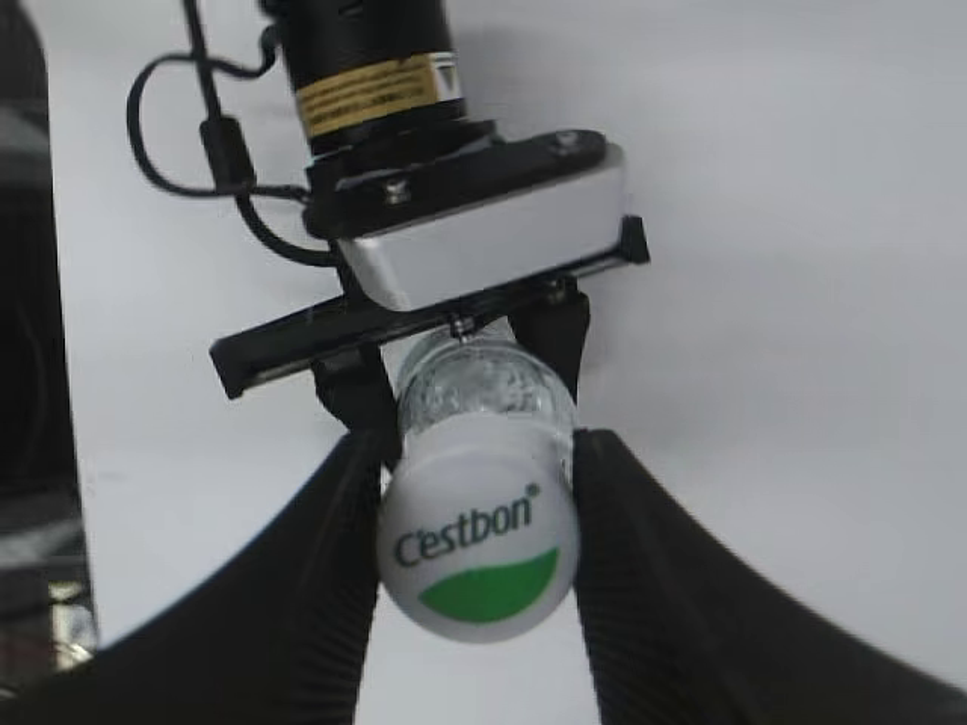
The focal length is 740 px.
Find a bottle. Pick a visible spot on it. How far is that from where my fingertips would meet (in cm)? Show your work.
Where the fingertips would meet: pixel (479, 490), depth ≈ 12.1 cm
Bottle: pixel (484, 385), depth ≈ 22.8 cm
Forward = object depth − fingertip depth = 22.8 − 12.1 = 10.7 cm
Right of the fingertips ≈ 0.0 cm
Down from the fingertips ≈ -1.0 cm
Total distance = √(forward² + right² + down²) = √(10.7² + 0.0² + (-1.0)²) = 10.7 cm
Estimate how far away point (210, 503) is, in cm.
32.7
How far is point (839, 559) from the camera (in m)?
0.35
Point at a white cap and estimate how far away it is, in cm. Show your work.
Position in the image: (479, 552)
Edge pixels: (478, 414), (478, 642)
Size in pixels = 642 − 414 = 228 px
Physical size ≈ 3.2 cm
Depth = focal length × physical size / size in pixels = 740 × 3.2 / 228 = 10.4 cm
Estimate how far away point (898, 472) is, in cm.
35.4
